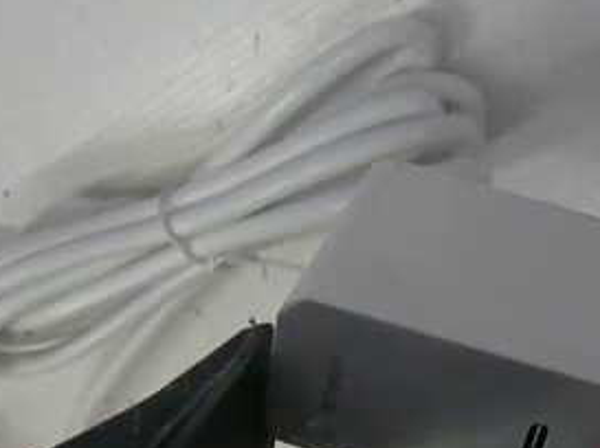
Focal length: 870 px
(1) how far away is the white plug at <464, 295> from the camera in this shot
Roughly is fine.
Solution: 13 centimeters
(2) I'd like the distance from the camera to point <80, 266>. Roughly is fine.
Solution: 26 centimeters
